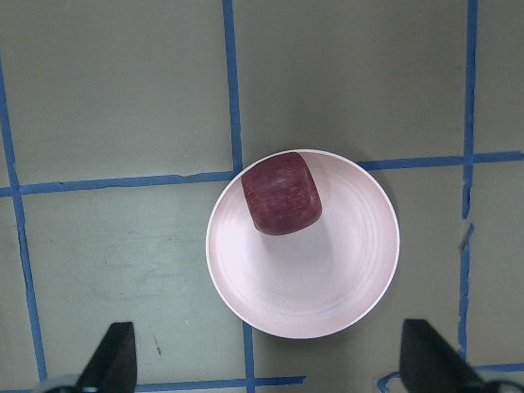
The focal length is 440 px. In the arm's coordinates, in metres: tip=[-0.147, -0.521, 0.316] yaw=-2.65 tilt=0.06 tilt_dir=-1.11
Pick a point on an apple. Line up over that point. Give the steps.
Apple: pixel (280, 193)
Spot straight below the gripper: (253, 225)
Offset right in the picture ≈ 0.024 m
Offset up in the picture ≈ 0.032 m
Picture right, in the arm's axes = (cos(yaw), sin(yaw)) = (cos(-2.65), sin(-2.65)) = (-0.882, -0.472)
Picture up, in the arm's axes = (-sin(yaw), cos(yaw)) = (0.472, -0.882)
Move = offset right × picture right + offset up × picture up = 0.024 × (-0.882, -0.472) + 0.032 × (0.472, -0.882) = (-0.006, -0.040) m
New position = tip + move = (-0.147, -0.521) + (-0.006, -0.040) = (-0.153, -0.561) m
Length of the move = √((-0.006)² + (-0.040)²) = 0.040 m
Already lined up (within 0.02 m)? 0.040 ≥ 0.02, so no
